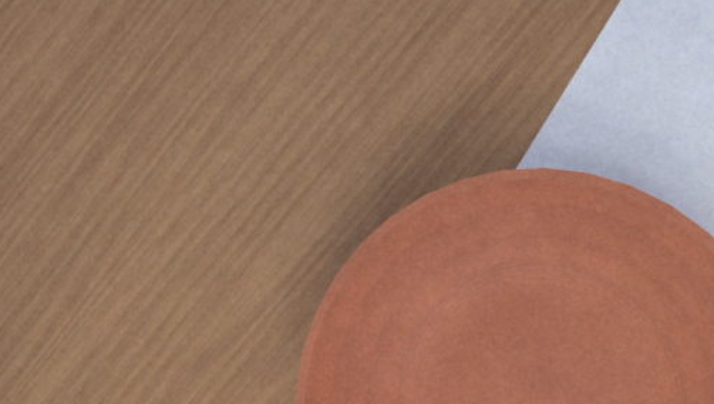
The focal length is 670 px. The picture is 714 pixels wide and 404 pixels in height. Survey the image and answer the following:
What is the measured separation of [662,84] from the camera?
20.6 cm

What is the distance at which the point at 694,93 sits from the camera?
20.2cm

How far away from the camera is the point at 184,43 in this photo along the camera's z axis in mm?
276

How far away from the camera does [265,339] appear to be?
24.3 cm

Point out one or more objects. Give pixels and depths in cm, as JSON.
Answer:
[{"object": "bowl", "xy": [534, 389], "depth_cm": 20.1}]

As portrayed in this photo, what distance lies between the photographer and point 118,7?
0.291 metres

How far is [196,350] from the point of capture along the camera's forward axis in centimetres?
25.2

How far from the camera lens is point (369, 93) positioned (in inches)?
9.61
